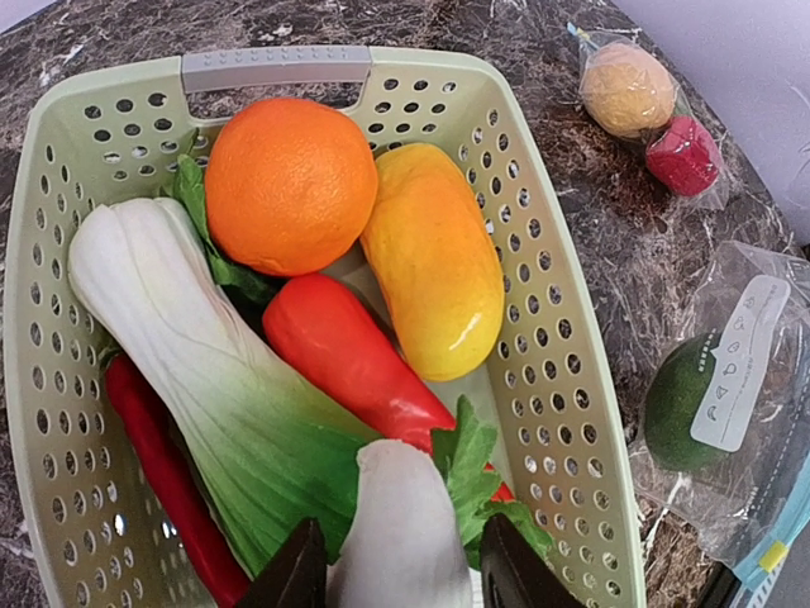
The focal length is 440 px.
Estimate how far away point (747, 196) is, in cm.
38.3
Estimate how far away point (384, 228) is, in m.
0.183
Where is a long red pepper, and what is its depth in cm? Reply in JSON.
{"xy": [348, 361], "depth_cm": 17.2}
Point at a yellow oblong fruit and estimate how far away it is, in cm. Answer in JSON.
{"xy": [434, 260], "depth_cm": 17.8}
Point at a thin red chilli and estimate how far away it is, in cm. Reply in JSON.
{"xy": [158, 462], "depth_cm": 14.2}
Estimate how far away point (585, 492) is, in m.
0.162
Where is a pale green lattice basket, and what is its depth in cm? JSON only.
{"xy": [572, 418], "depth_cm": 16.8}
